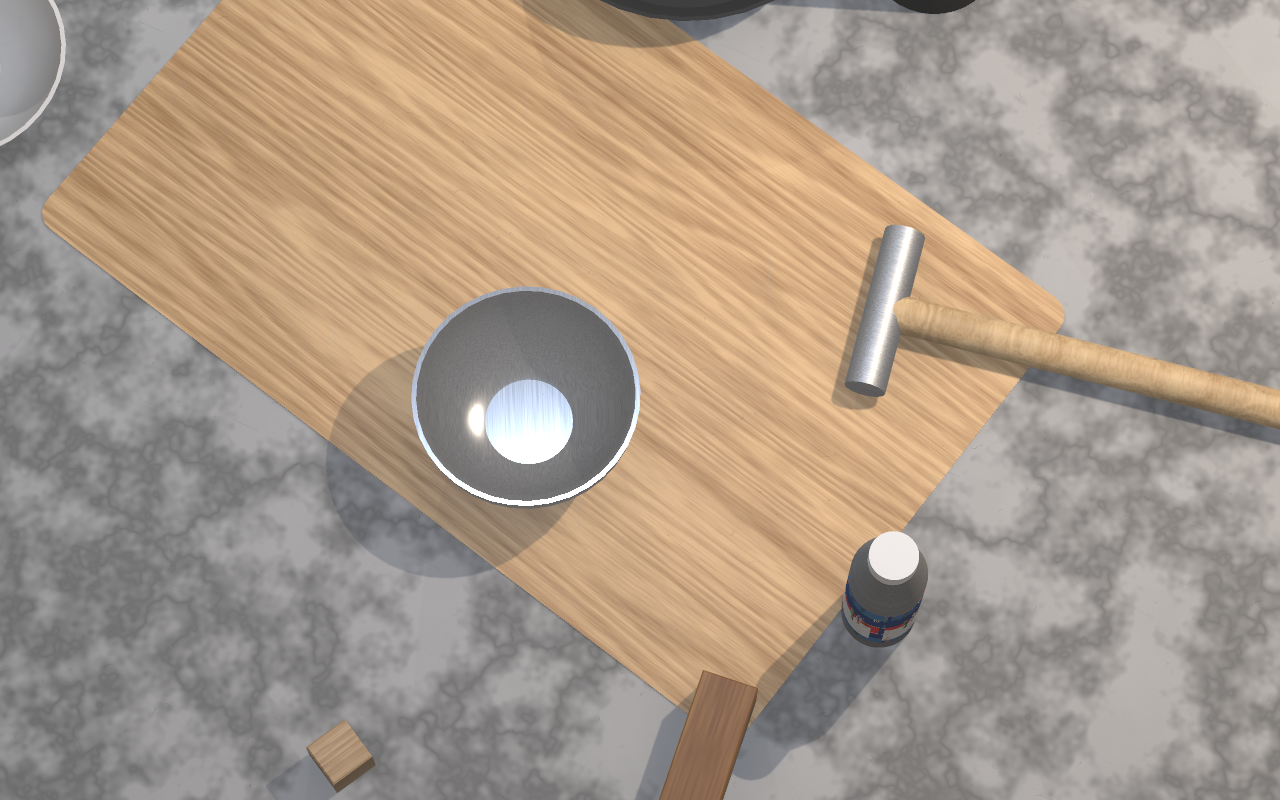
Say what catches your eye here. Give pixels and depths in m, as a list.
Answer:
- hammer (1025,345): 2.230 m
- bowl (526,397): 2.242 m

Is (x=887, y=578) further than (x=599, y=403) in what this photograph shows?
No

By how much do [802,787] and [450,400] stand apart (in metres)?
0.33

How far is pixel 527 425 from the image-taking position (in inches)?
88.06

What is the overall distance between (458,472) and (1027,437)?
0.37 m

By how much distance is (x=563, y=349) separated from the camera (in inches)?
88.14

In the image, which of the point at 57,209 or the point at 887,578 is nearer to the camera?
the point at 887,578

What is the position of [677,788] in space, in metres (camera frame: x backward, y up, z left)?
(-2.133, -0.239, -0.023)

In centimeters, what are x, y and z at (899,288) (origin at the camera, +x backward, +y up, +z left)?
(-224.1, 7.2, -16.8)

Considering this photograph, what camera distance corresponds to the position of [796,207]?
2284mm

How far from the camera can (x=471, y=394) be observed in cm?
223.9

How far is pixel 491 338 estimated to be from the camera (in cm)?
223.3

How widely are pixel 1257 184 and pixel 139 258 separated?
0.74 metres

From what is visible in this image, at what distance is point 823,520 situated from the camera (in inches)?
87.50

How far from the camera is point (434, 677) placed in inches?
86.39

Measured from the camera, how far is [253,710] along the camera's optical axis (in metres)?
2.19
